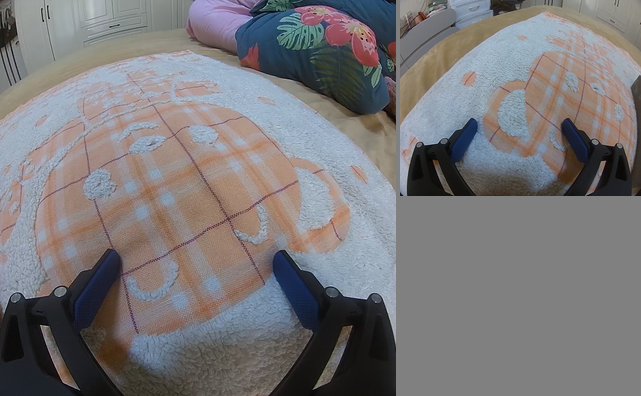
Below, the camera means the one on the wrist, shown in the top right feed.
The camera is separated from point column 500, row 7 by 92.7 centimetres.
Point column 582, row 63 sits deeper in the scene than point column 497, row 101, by 4.4 centimetres.
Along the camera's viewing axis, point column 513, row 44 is 16.5 centimetres out.
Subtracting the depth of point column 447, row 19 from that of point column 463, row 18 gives 17.6 centimetres.
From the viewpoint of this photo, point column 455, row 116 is 9.4 centimetres away.
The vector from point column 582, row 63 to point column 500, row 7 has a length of 138.7 centimetres.
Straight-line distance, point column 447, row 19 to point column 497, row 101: 98.2 centimetres.
